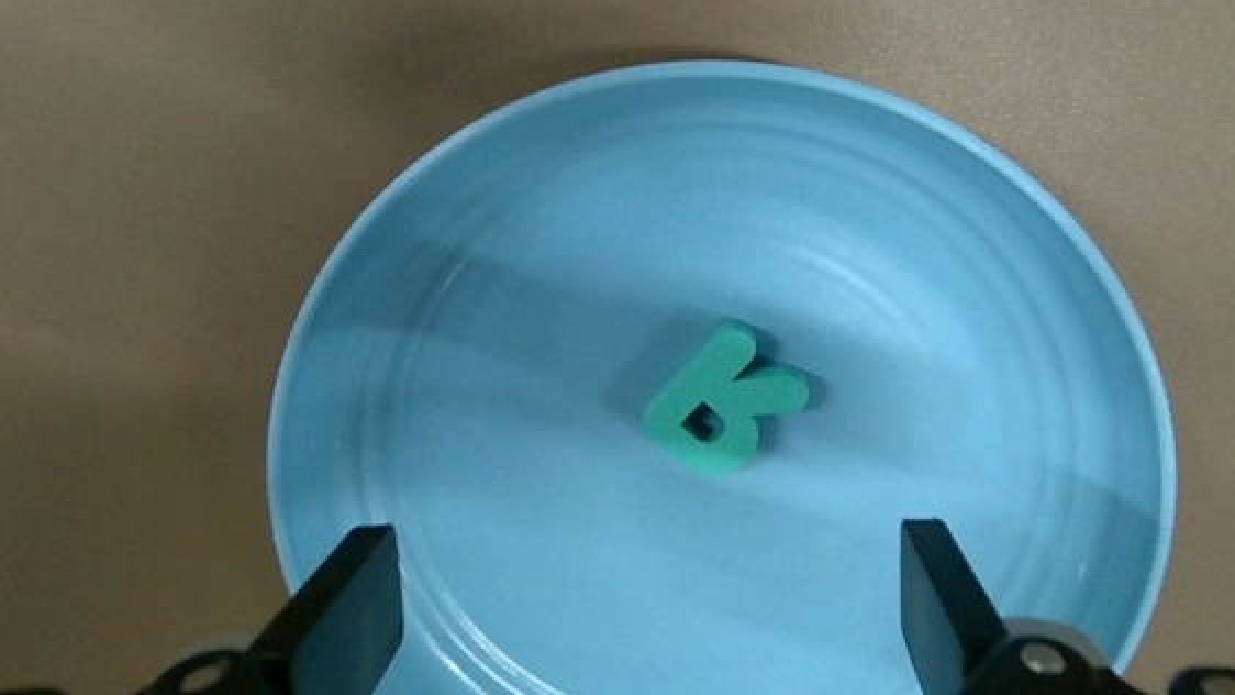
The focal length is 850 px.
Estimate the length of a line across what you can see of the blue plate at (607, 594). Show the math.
Real span ≈ 18.8 cm
Opposite edges: (275, 404), (1165, 404)
Span in pixels = 1165 - 275 = 890 px
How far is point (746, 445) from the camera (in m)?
0.193
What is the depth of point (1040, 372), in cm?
19.3
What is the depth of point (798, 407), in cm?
19.1
